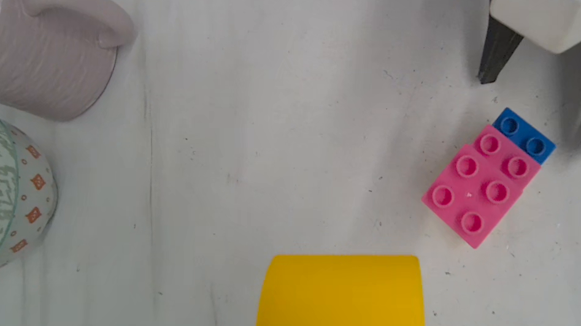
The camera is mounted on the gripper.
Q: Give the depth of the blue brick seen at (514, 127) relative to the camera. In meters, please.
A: 0.215
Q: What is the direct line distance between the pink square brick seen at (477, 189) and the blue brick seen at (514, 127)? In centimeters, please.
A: 4.2
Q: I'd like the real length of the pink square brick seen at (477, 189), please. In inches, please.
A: 1.9
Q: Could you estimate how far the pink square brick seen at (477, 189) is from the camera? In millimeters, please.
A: 196
